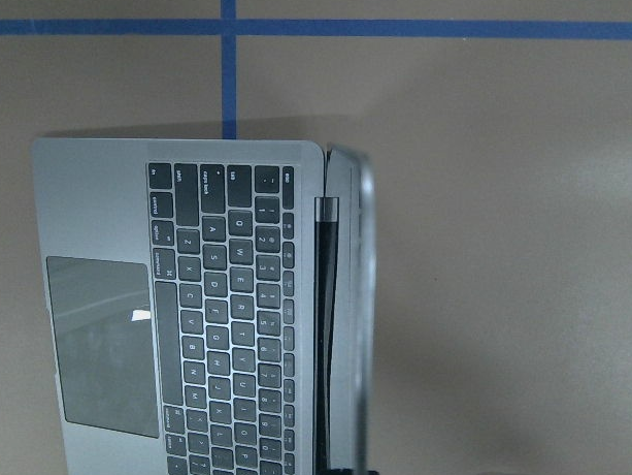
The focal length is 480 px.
Depth estimate for pixel [359, 144], please. In mm, please. No need to be exact. Leave out the unit. Answer: 308
Please report the distance between the lens and pixel [171, 17]. In mm, please. No need to be exact. Leave out the unit. Answer: 308
please estimate depth for pixel [302, 125]
In mm, please. No need to be exact. Leave out the unit. Answer: 310
Next, the distance between pixel [552, 433] and pixel [293, 99]. In mm, please. No need to be exact. Leave out the unit. Answer: 286
What is the distance between pixel [302, 125] and pixel [136, 145], measured point to point (mm)? No need to be exact. Leave out the unit. Answer: 113
Depth of pixel [136, 145] from the viewer (mm)? No need to be exact. Leave out the unit. Answer: 322
